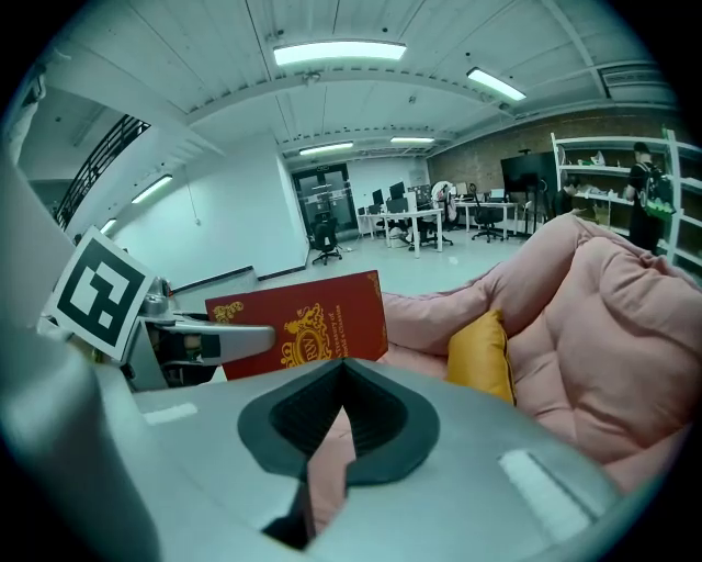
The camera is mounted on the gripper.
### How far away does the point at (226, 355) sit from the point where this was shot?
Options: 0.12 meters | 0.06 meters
0.12 meters

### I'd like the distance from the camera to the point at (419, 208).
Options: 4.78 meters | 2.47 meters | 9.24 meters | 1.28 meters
2.47 meters

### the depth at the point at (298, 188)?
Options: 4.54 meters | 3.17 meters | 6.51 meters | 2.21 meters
4.54 meters

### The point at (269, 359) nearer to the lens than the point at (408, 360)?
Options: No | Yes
Yes

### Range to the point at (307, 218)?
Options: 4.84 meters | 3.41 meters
4.84 meters

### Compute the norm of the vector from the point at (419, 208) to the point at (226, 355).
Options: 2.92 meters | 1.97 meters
2.92 meters

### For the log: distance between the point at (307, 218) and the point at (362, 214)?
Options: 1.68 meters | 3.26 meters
1.68 meters

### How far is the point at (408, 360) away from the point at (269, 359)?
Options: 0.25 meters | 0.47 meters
0.47 meters

